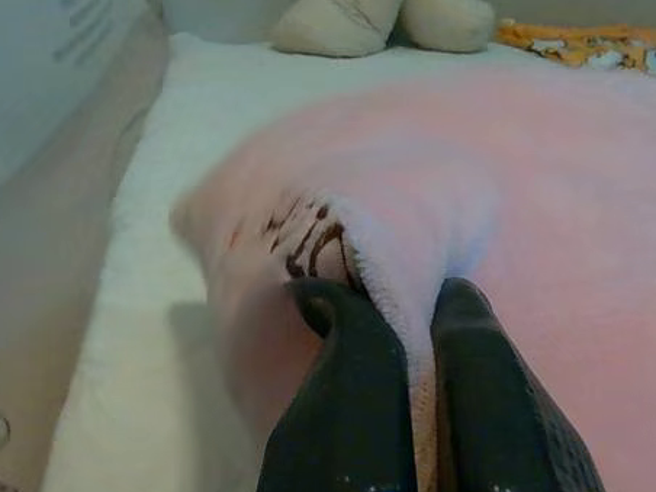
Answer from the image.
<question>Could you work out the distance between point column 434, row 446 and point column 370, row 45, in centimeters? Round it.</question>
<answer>117 cm.</answer>
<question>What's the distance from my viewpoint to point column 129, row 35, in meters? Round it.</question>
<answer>0.92 m.</answer>
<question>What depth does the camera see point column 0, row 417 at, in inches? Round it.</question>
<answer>11 in.</answer>
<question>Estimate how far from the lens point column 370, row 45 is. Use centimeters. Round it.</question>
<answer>116 cm.</answer>
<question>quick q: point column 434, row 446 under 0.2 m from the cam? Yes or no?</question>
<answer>Yes.</answer>
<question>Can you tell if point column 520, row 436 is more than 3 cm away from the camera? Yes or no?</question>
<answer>Yes.</answer>
